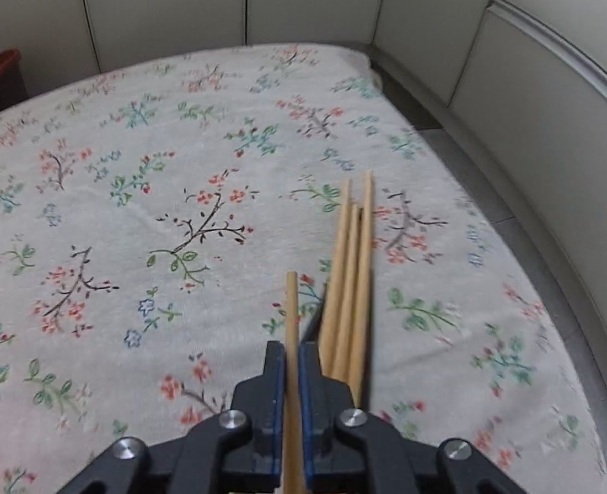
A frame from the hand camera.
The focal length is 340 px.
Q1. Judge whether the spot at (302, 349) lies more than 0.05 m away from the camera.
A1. yes

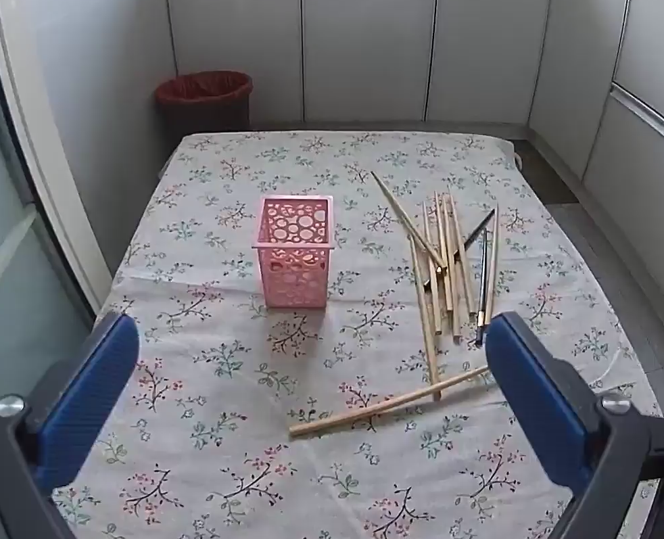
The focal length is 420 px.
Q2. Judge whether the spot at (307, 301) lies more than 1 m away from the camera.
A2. no

